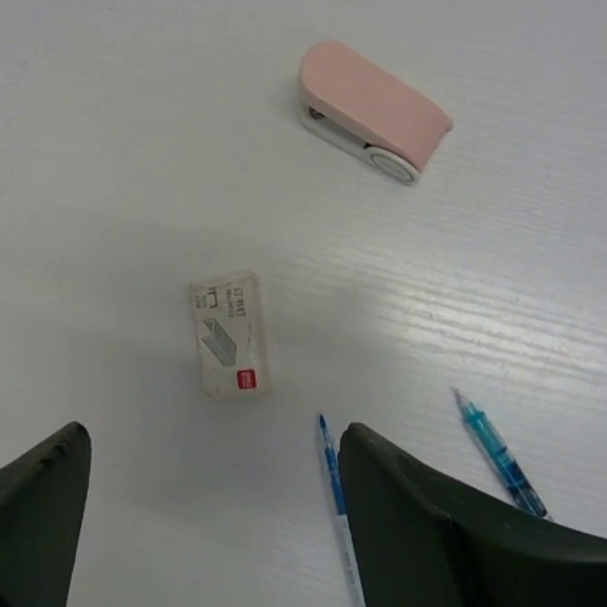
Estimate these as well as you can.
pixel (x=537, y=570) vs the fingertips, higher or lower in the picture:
lower
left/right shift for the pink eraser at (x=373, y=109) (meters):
0.06 right
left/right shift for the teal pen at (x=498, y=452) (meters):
0.12 right
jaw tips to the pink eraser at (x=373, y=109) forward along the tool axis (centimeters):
13
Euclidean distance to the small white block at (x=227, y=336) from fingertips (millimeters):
109
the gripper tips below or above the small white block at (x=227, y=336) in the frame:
below
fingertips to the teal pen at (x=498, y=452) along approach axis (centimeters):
4
